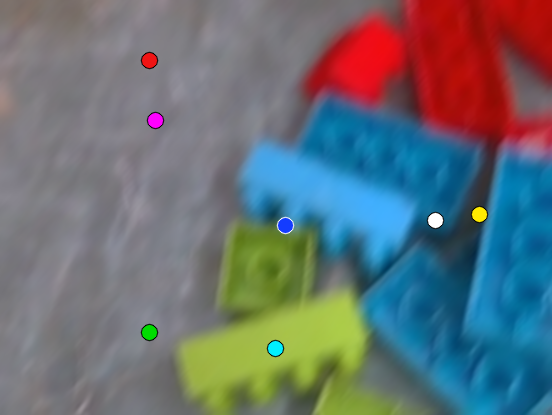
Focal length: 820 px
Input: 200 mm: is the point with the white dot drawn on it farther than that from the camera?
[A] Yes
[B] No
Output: A
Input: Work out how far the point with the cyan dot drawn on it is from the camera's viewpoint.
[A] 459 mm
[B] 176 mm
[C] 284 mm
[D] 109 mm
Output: C
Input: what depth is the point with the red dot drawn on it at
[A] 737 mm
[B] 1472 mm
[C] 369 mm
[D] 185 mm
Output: C
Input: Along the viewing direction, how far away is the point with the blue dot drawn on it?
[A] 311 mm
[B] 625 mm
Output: A
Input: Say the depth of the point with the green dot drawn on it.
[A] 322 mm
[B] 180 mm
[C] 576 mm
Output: A
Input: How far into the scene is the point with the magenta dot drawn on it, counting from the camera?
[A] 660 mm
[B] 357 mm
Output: B
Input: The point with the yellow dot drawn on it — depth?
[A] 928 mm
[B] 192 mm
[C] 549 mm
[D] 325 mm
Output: D
